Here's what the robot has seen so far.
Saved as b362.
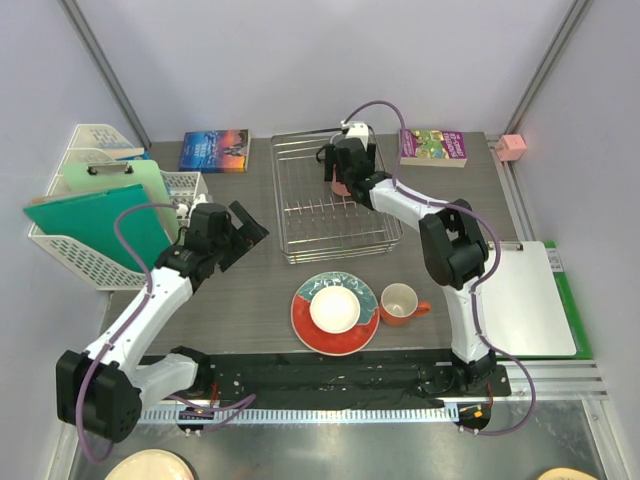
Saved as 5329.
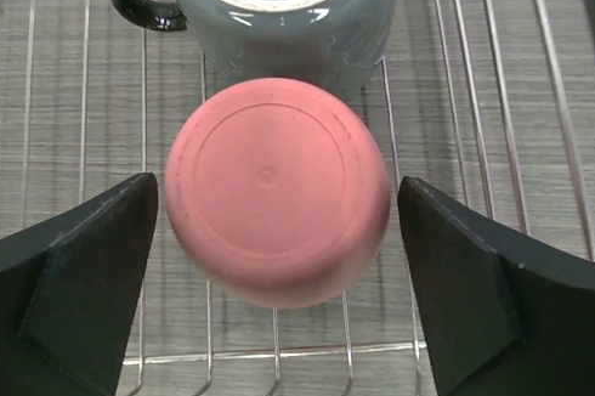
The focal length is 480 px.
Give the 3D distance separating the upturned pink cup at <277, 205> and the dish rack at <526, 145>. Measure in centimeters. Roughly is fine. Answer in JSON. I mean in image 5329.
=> {"answer_cm": 18}
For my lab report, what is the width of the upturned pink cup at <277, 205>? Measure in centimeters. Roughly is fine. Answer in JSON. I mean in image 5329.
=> {"answer_cm": 5}
